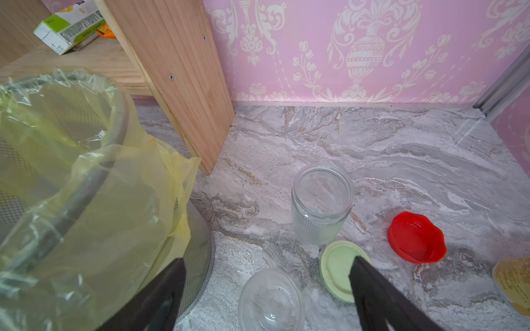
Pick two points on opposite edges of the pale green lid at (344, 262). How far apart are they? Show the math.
Actual span ≈ 8.0 cm
Edge pixels: (331, 293), (353, 243)
Span in pixels = sqrt((353 - 331)^2 + (293 - 243)^2) = 55 px
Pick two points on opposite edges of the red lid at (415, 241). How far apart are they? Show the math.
Actual span ≈ 7.4 cm
Edge pixels: (401, 257), (432, 223)
Span in pixels = sqrt((432 - 401)^2 + (257 - 223)^2) = 46 px
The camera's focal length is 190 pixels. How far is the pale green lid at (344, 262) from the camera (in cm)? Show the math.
Depth = focal length * actual span / span in pixels = 190 * 8.0 / 55 = 27.6 cm
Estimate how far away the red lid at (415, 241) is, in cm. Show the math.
Depth = focal length * actual span / span in pixels = 190 * 7.4 / 46 = 30.6 cm
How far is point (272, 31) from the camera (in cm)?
43.9
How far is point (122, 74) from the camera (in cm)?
29.4
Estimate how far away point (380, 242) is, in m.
0.316
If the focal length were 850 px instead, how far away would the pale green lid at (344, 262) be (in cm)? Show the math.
Depth = focal length * actual span / span in pixels = 850 * 8.0 / 55 = 123.6 cm
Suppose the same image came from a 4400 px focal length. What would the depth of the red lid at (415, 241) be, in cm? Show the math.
Depth = focal length * actual span / span in pixels = 4400 * 7.4 / 46 = 707.8 cm
